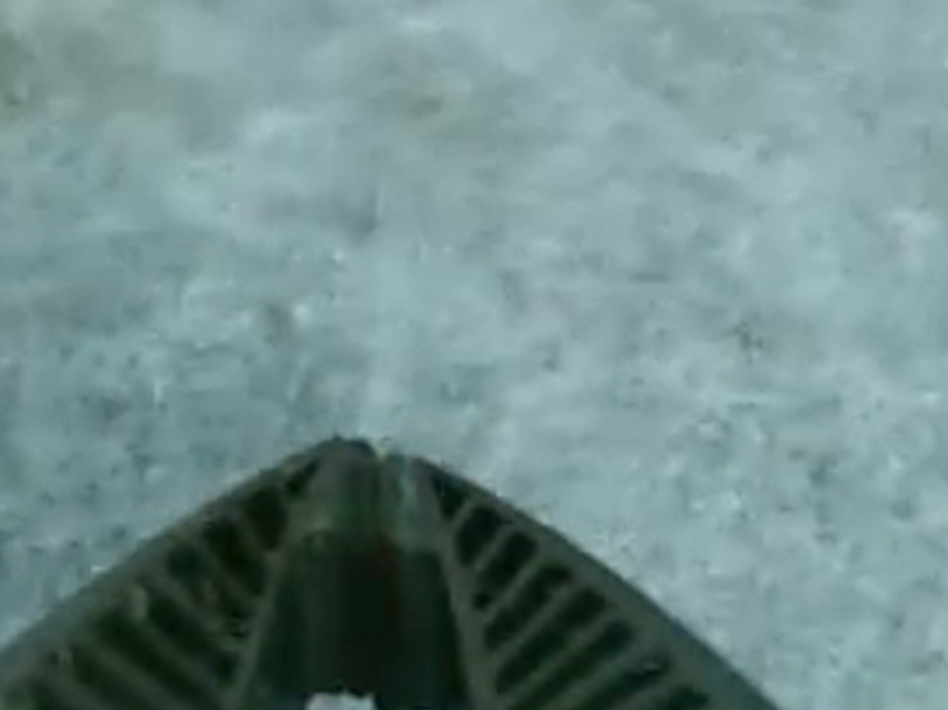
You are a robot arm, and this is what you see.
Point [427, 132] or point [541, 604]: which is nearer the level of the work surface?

point [427, 132]

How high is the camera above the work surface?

approx. 5.7 inches

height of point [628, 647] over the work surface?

approx. 1.5 inches

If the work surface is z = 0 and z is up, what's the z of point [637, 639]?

approx. 1.5 inches

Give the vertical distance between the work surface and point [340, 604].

approx. 1.1 inches

